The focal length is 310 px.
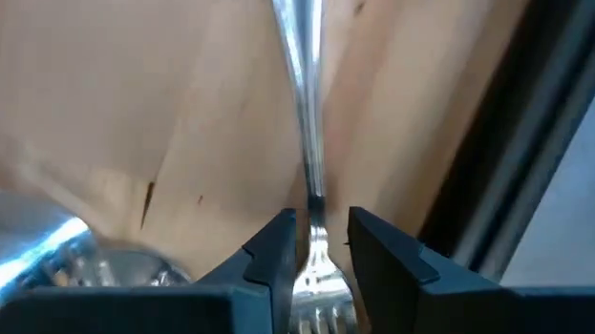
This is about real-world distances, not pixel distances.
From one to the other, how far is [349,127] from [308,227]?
3.8cm

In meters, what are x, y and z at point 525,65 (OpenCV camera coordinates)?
(0.076, -0.034, 0.103)

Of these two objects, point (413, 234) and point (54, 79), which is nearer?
point (54, 79)

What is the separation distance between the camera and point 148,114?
0.306 ft

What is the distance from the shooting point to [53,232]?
9.3 cm

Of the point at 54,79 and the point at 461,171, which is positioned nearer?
the point at 54,79

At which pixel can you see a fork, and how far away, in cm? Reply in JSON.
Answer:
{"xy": [310, 139], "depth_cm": 10.3}

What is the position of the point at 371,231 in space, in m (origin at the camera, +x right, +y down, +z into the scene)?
(0.020, 0.017, 0.084)

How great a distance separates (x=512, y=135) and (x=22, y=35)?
0.150m

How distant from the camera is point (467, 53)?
4.14 inches

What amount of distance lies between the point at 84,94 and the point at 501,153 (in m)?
0.133

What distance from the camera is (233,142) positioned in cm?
9.9

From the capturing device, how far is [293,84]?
0.098 metres

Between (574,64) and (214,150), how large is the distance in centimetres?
11.8

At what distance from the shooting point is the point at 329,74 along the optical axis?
10.0cm

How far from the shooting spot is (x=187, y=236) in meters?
0.104

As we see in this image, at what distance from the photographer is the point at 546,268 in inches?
5.02
